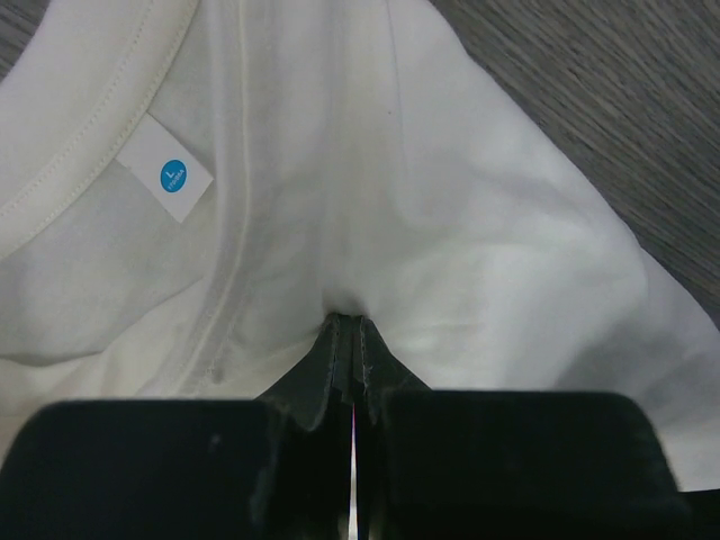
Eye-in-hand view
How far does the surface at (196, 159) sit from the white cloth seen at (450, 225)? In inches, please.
3.0 in

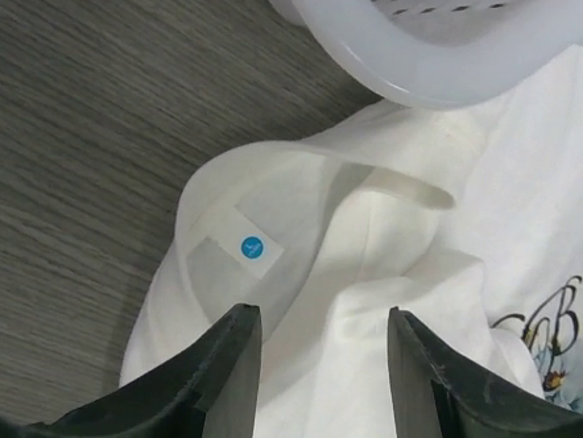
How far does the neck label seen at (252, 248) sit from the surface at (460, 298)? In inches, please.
3.5 in

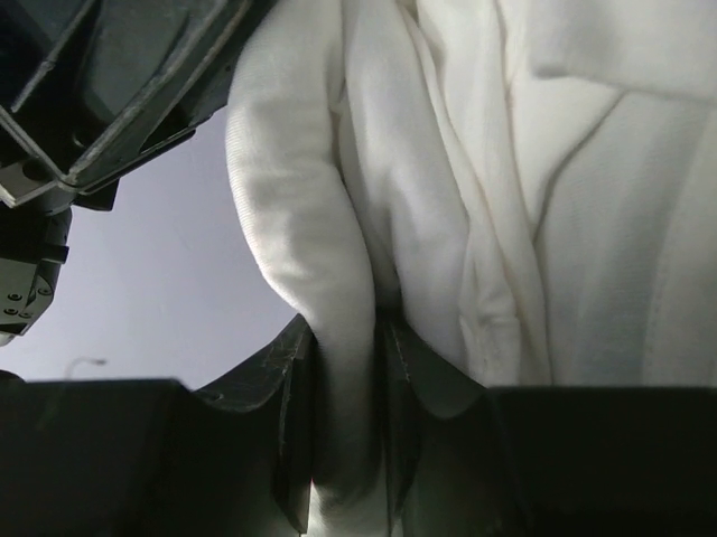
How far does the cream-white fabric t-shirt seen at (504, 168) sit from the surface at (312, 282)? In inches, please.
2.1 in

